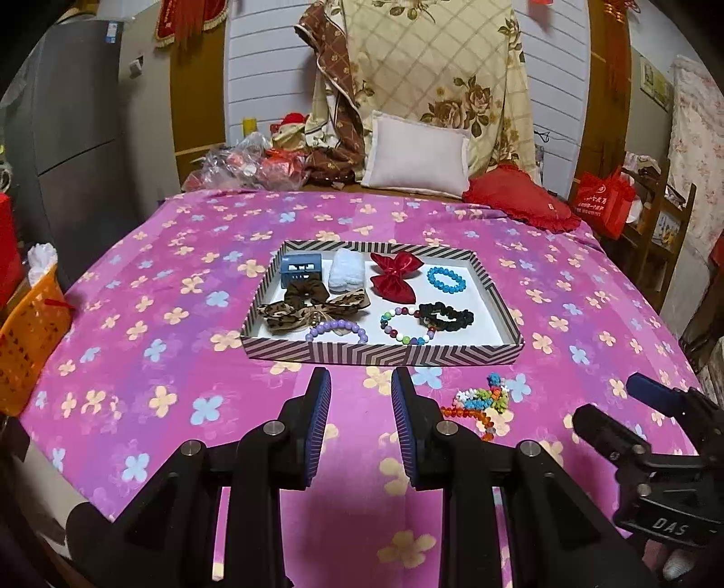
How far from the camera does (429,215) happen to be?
24.01 inches

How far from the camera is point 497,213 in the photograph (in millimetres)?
716

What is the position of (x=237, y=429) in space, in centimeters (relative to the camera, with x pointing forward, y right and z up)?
(23.4, -12.2, -12.4)

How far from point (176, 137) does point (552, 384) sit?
5.629 feet

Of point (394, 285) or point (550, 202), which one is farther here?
point (550, 202)

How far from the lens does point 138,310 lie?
0.350 meters

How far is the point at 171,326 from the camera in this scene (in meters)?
0.333

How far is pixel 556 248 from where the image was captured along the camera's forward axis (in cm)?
60.0

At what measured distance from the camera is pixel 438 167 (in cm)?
91.7

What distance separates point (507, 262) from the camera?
20.27 inches

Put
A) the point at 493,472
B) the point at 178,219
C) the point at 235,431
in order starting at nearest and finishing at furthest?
1. the point at 493,472
2. the point at 235,431
3. the point at 178,219

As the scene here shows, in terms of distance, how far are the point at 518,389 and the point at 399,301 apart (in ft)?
0.658

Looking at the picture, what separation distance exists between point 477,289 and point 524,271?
0.160 m

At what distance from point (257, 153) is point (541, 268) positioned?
1.021 m

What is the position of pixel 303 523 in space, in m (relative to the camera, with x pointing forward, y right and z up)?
(0.172, -0.048, -0.180)

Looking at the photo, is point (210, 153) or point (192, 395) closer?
point (192, 395)

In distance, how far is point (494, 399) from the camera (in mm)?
258

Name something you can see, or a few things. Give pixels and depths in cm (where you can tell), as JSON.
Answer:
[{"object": "blue clip", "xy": [300, 267], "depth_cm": 42.3}, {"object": "red cushion", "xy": [520, 203], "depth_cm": 74.2}, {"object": "blue bead bracelet", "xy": [446, 279]}, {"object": "orange basket", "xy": [27, 334]}, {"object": "multicolour bead bracelet", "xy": [404, 326]}, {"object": "red bow", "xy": [395, 276], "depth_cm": 41.1}]
